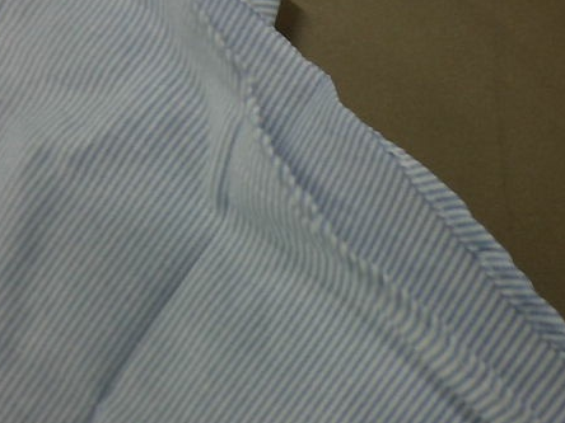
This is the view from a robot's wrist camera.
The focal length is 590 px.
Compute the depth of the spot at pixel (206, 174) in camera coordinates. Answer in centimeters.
about 18.5 cm
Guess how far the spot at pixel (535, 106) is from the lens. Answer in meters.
about 0.179 m
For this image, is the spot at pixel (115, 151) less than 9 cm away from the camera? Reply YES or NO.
NO
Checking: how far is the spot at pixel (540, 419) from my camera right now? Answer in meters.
about 0.165 m
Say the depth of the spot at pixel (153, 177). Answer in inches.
about 7.4 in
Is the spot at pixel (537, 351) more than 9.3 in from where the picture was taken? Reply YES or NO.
NO
